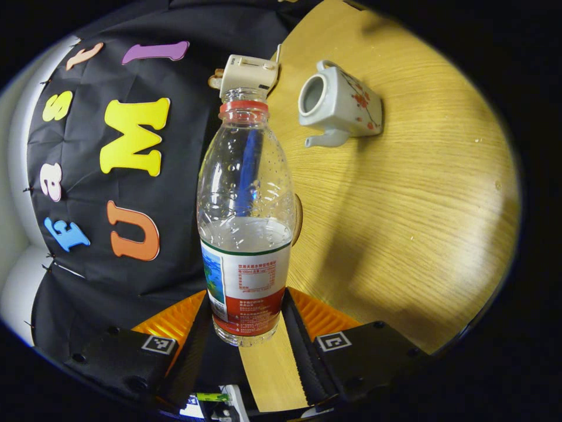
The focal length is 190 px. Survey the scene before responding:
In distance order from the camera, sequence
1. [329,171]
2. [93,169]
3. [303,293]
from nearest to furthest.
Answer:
[303,293]
[329,171]
[93,169]

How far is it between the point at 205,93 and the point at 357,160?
1.988 ft

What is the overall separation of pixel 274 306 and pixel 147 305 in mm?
915

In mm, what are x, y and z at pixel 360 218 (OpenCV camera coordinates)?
(75, 8, 164)

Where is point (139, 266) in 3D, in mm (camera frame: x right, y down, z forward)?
(-622, 285, 624)

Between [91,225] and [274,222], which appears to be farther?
[91,225]

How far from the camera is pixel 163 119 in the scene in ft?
1.572

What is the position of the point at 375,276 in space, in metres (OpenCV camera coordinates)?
(0.082, 0.061, 0.135)

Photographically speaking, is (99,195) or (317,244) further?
(99,195)

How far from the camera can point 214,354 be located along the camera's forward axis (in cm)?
54.4

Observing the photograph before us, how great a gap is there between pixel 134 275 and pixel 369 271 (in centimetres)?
93.4

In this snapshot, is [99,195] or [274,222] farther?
[99,195]

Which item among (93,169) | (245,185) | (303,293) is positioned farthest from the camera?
(93,169)

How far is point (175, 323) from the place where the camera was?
3.02 inches

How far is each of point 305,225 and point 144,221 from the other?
64.2 centimetres

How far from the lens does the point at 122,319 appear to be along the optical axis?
488mm

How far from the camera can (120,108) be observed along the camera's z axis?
40.1cm

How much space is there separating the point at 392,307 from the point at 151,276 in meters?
0.894

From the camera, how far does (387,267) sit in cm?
12.8

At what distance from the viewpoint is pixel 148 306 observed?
0.615 m

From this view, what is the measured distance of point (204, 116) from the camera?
1.702 ft

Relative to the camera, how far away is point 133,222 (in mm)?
564

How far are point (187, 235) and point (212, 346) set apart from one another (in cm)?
58.3
